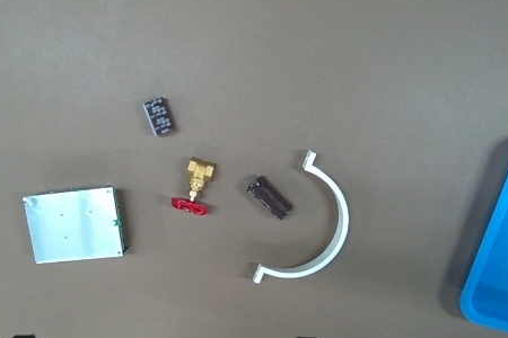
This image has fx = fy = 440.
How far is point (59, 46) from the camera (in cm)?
60.0
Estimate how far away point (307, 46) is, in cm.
57.5
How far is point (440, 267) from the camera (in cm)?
61.6
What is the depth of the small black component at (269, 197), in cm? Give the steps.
Physical size ≈ 6.4 cm
Opposite edges: (253, 181), (286, 214)
Size in the image = √((286 − 253)² + (214 − 181)²) = 47 px
Depth = focal length × physical size / size in the image = 440 × 6.4 / 47 = 59.9 cm
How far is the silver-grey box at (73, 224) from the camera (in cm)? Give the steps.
Physical size ≈ 13.3 cm
Opposite edges: (30, 229), (121, 220)
Size in the image = √((121 − 30)² + (229 − 220)²) = 91 px
Depth = focal length × physical size / size in the image = 440 × 13.3 / 91 = 64.3 cm
